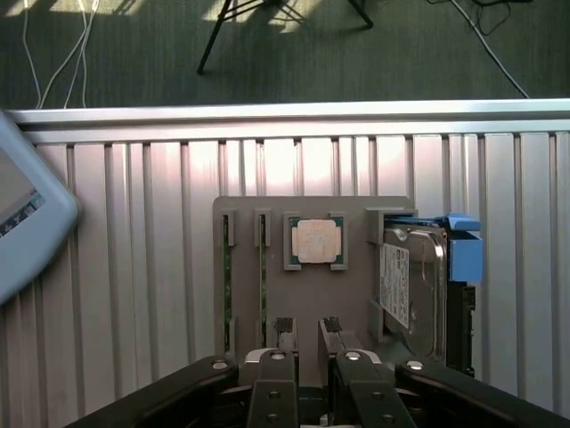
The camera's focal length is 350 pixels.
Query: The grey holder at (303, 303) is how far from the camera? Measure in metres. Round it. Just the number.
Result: 0.36
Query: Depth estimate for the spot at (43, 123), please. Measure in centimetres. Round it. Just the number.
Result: 36
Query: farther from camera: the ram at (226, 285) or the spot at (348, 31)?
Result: spot at (348, 31)
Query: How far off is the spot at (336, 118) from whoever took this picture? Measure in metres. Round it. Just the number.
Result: 0.37
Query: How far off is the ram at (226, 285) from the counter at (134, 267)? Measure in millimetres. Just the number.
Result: 101
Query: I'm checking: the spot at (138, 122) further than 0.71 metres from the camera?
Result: No.
